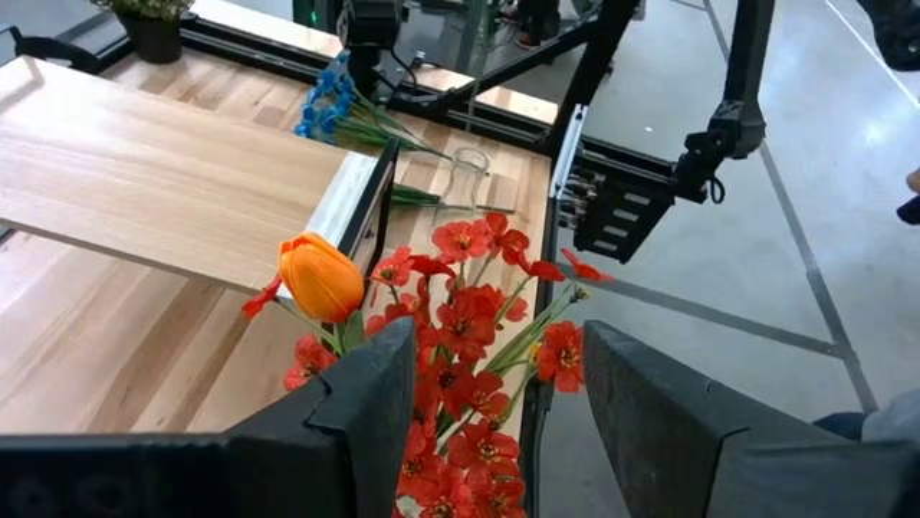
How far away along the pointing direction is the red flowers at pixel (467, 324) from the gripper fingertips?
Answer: 13.0 centimeters
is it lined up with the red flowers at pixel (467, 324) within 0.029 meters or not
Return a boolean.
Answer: false
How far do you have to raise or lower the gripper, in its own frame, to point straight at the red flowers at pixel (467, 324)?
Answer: down: 6.3 centimeters
